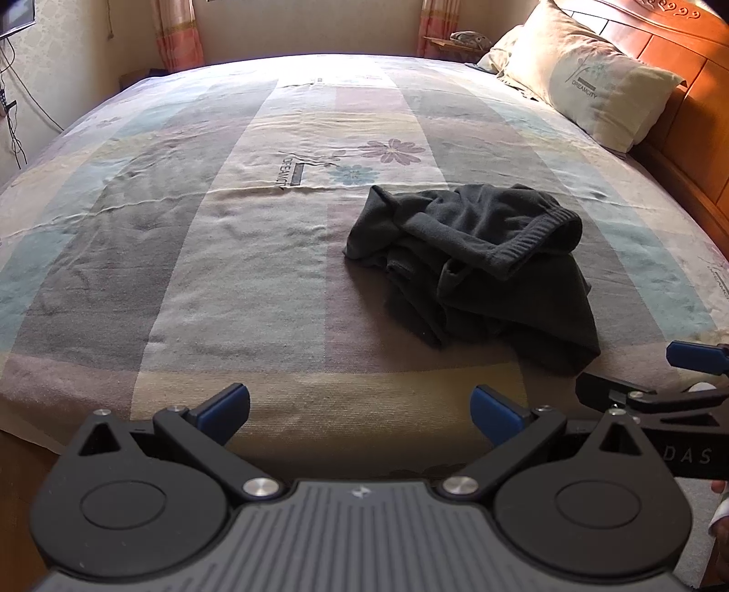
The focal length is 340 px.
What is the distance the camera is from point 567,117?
0.836 meters

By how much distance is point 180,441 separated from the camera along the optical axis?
71 mm

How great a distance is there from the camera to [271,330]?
0.295 m

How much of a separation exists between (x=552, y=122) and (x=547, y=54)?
31.5cm

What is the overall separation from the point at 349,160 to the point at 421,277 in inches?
11.82

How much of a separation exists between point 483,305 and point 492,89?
42.16 inches

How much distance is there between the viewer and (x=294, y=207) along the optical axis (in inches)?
15.95

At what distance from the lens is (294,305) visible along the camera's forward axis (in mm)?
313

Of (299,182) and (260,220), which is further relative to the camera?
(299,182)

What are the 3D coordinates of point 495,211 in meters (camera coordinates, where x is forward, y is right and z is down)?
(0.262, 0.110, -0.083)

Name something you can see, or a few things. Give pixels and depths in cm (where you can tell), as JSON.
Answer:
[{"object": "wooden headboard", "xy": [684, 68]}, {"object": "dark grey garment", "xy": [479, 269]}, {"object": "bed", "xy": [182, 254], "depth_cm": 34.7}]

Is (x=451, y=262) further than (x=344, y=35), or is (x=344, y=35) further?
(x=344, y=35)

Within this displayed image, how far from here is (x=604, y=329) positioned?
12.31 inches

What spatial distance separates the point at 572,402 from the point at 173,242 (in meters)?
0.461

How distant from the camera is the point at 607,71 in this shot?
590mm

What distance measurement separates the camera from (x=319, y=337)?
0.294 m

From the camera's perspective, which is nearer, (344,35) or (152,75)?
(152,75)

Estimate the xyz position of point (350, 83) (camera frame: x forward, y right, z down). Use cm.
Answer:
(80.6, -3.7, -64.0)
